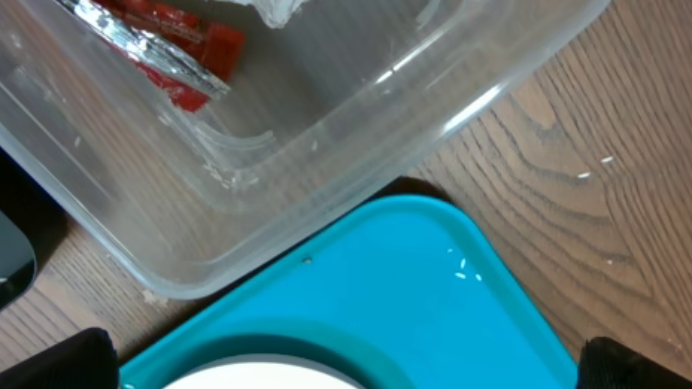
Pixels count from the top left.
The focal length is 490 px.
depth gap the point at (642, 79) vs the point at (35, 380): 7.1 inches.
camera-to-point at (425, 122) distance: 10.1 inches.
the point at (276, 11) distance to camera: 8.2 inches.
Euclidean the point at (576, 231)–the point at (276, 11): 8.1 inches.
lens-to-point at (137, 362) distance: 11.3 inches.
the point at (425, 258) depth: 11.1 inches.
